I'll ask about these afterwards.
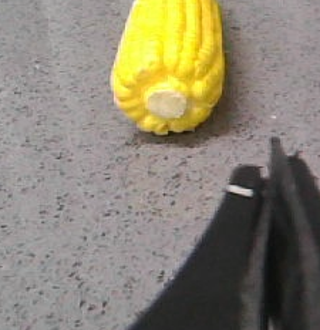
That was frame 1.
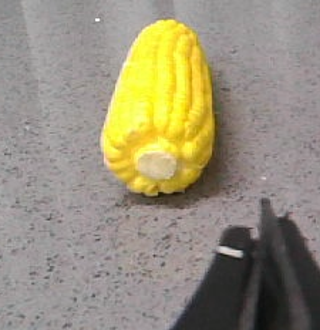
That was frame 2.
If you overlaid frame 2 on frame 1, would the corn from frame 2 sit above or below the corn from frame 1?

below

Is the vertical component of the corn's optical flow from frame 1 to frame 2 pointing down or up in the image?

down

